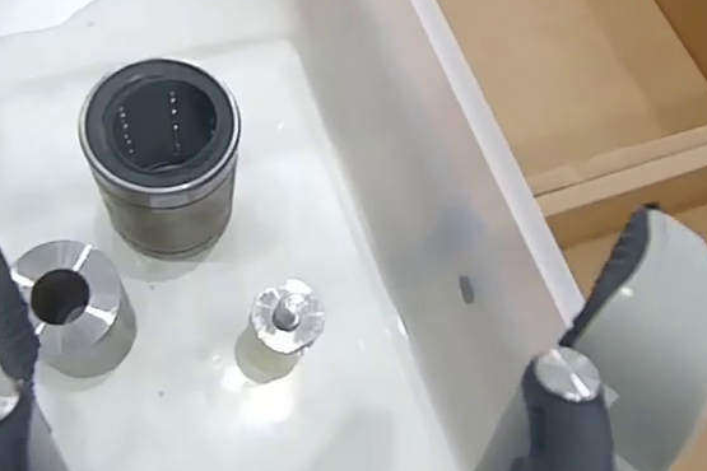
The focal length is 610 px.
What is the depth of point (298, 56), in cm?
28.6
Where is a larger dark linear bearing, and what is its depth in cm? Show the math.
Position in the image: (157, 126)
Opposite edges: (98, 185), (238, 127)
Size in the image = sqrt((238 - 98)**2 + (185 - 127)**2) = 152 px
Real size ~ 4.8 cm
Distance from the camera = focal length * real size / size in the image = 610 * 4.8 / 152 = 19.3 cm
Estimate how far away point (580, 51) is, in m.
0.314
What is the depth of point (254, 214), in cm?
26.2
